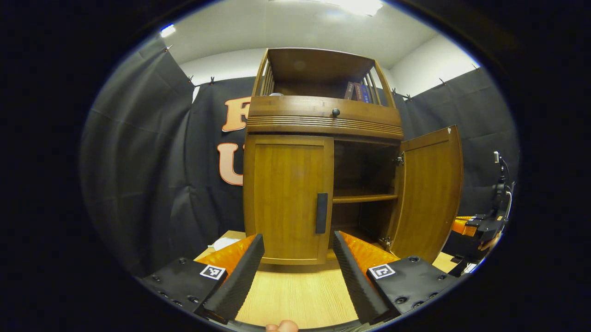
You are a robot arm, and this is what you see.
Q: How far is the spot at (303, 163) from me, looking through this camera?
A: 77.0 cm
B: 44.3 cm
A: B
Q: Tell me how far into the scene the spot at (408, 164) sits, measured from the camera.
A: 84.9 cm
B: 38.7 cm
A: B
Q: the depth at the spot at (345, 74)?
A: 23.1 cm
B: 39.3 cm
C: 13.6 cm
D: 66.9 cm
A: D
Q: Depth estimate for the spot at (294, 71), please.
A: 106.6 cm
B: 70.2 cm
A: B
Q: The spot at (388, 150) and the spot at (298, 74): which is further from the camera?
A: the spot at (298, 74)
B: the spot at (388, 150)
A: A
